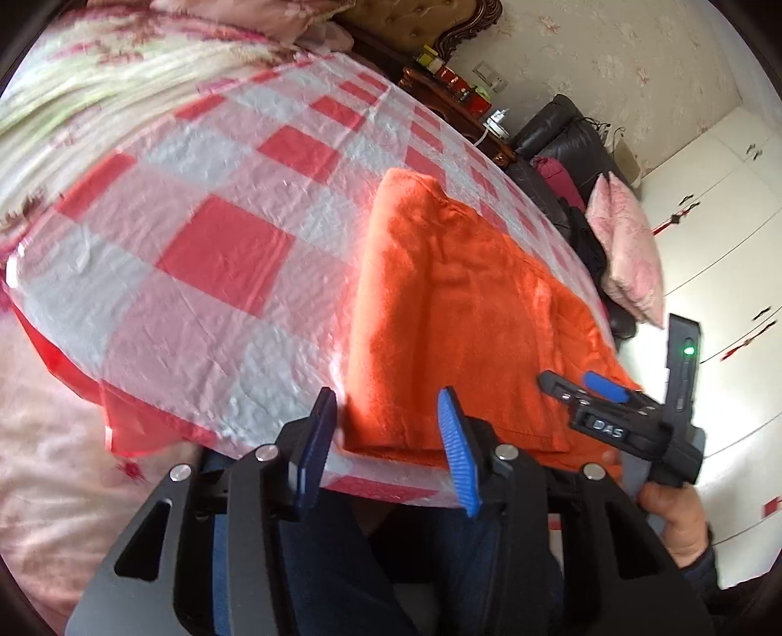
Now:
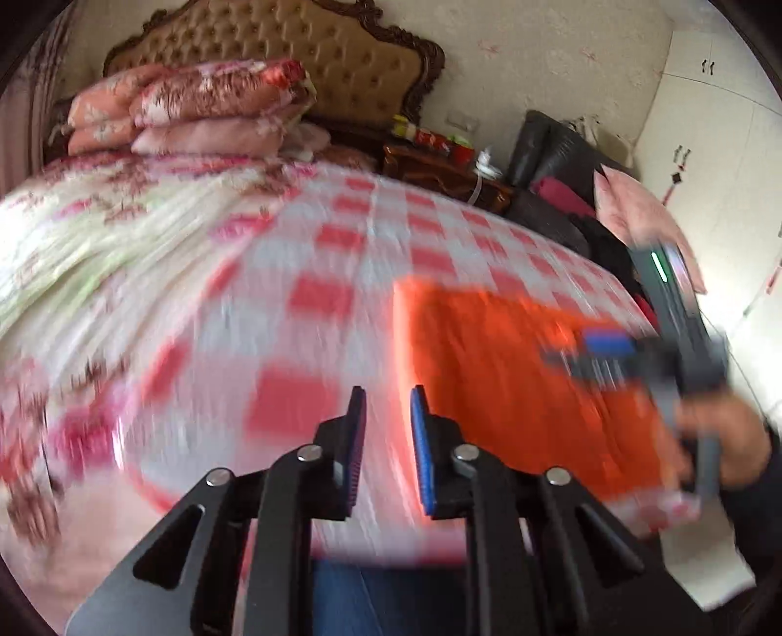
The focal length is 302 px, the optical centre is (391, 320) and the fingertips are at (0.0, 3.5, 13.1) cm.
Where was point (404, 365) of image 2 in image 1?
[376, 250]
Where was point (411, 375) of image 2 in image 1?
[381, 263]
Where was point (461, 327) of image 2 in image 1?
[446, 237]
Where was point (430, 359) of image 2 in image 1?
[407, 256]
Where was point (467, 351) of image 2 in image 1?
[447, 264]
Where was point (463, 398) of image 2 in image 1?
[431, 312]
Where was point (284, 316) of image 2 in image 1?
[252, 152]
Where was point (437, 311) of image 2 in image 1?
[426, 212]
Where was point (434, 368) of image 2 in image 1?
[408, 267]
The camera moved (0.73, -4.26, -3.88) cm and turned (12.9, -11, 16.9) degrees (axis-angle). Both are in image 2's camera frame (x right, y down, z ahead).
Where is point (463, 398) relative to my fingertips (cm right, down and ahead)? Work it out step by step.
Same point in image 1: (431, 312)
Lens distortion: too large to triangulate
Depth by eye: about 22.2 cm
Right of the camera: about 5.5 cm
Down from the camera: about 6.0 cm
Offset = (right, down, depth) - fingertips = (5.5, 6.0, 22.2) - (0.0, 3.5, 13.1) = (5.5, 2.5, 9.1) cm
Would the fingertips close on that exact spot? no
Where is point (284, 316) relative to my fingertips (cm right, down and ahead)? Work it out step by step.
Same point in image 1: (252, 152)
Lens distortion: too large to triangulate
Depth by eye: about 24.0 cm
Right of the camera: about -8.9 cm
Down from the camera: about -0.3 cm
Offset = (right, down, depth) - fingertips = (-8.9, -0.3, 24.0) - (0.0, 3.5, 13.1) = (-8.9, -3.8, 10.9) cm
Would the fingertips close on that exact spot? no
